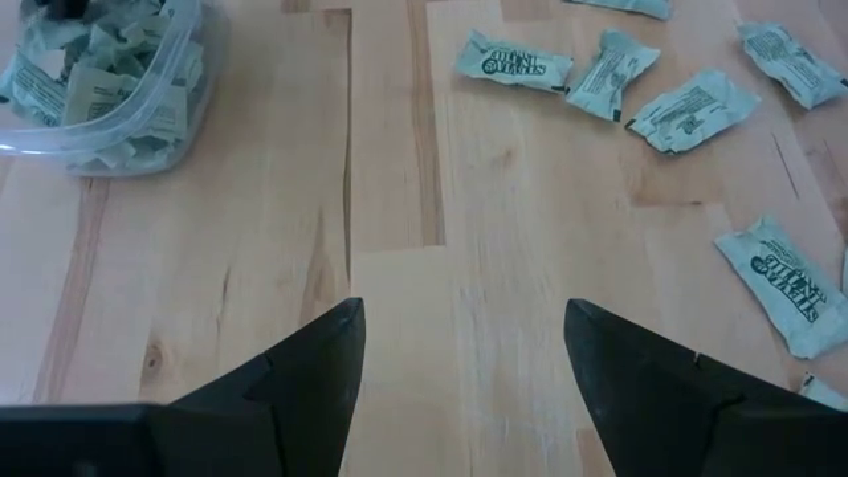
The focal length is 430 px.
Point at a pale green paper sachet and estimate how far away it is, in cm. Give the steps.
Pixel: (501, 61)
Opposite edges: (463, 51), (565, 80)
Span in the image = √((565 - 463)² + (80 - 51)²) = 106 px
Physical span ≈ 5.5 cm
Depth = focal length · physical span / span in the image = 430 · 5.5 / 106 = 22.3 cm
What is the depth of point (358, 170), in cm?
21.0
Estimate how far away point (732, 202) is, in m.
0.20
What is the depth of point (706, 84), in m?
0.22
